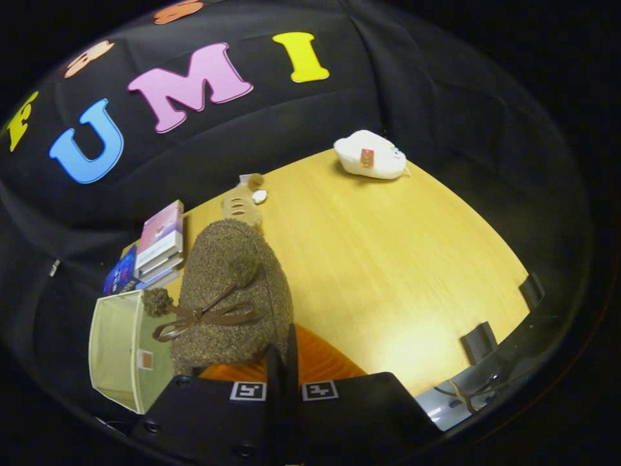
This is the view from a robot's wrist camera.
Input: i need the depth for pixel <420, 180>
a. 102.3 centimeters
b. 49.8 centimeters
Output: b
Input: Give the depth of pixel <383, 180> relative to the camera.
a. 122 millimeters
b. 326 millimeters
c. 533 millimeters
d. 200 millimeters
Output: c
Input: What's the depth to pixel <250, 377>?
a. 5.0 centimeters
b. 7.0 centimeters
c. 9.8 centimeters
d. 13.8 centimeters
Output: b
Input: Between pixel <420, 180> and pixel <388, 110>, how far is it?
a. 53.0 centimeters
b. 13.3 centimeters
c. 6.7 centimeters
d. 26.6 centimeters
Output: a
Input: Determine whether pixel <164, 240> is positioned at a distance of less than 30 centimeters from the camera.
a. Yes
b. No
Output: b
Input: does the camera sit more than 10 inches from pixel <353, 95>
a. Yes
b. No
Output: a
